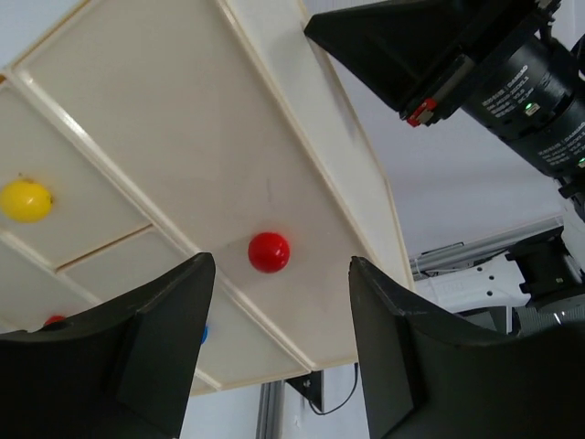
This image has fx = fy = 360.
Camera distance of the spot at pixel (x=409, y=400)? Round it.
0.07 meters.
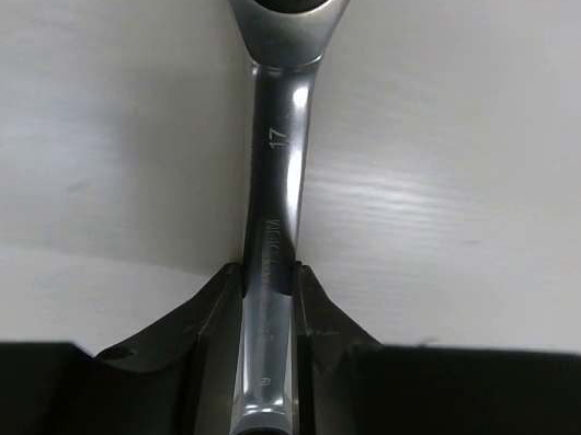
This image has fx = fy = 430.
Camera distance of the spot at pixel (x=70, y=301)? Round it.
0.14 meters.
